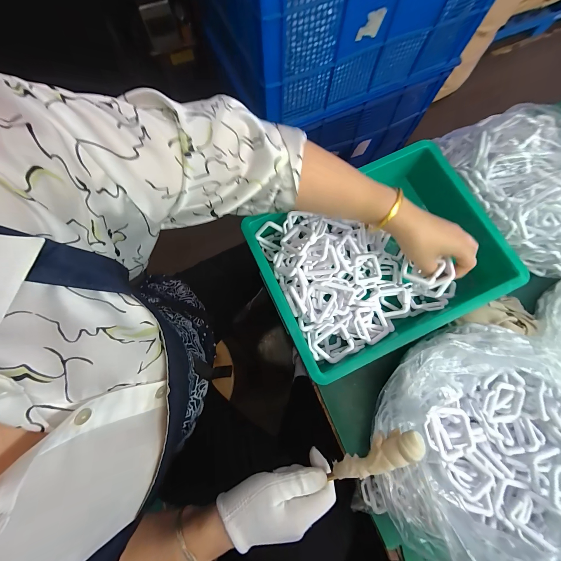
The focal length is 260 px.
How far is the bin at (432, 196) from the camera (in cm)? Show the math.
Opposite edges: (275, 306), (480, 204)
Actual size ≈ 36.7 cm
Size in pixels = √((480 − 275)² + (306 − 204)²) = 229 px
Depth = focal length × actual size / size in pixels = 260 × 36.7 / 229 = 41.7 cm
